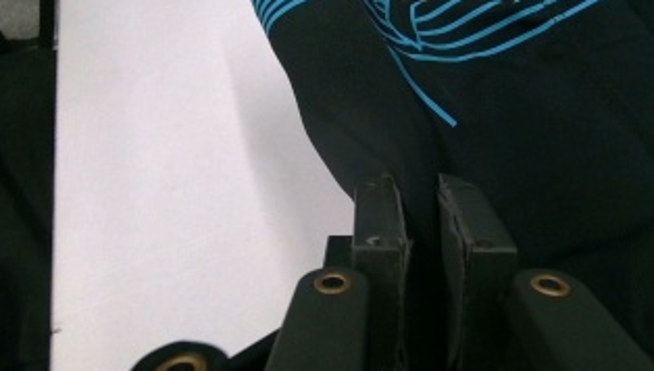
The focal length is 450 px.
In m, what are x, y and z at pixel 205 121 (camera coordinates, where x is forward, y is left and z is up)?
(0.189, 0.049, 0.026)

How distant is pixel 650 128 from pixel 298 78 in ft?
0.327

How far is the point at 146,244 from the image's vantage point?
16.8 centimetres

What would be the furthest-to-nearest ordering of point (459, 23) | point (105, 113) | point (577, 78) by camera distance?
point (105, 113) → point (459, 23) → point (577, 78)

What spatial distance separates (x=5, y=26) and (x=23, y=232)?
1249 millimetres

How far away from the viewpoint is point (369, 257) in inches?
2.70

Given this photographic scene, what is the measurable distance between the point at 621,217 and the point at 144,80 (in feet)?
0.621

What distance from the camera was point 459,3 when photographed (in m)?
0.164

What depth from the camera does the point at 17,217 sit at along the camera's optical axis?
27.6 cm

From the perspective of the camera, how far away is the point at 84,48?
21.9 centimetres

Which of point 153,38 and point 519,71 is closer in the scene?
point 519,71

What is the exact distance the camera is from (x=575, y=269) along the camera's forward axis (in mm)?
104

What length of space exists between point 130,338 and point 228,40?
0.128 metres

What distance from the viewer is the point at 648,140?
118mm

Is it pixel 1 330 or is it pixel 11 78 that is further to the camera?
pixel 11 78

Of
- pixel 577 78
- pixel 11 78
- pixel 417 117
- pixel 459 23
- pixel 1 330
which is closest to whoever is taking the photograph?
pixel 417 117

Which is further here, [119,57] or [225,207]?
[119,57]

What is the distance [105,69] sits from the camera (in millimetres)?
211

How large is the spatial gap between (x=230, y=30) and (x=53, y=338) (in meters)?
0.139

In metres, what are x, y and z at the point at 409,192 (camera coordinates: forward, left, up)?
(0.097, -0.018, -0.002)

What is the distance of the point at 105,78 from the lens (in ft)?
0.684

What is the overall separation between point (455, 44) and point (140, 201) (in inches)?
5.10

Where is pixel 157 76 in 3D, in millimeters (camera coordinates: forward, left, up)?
(204, 73, 48)
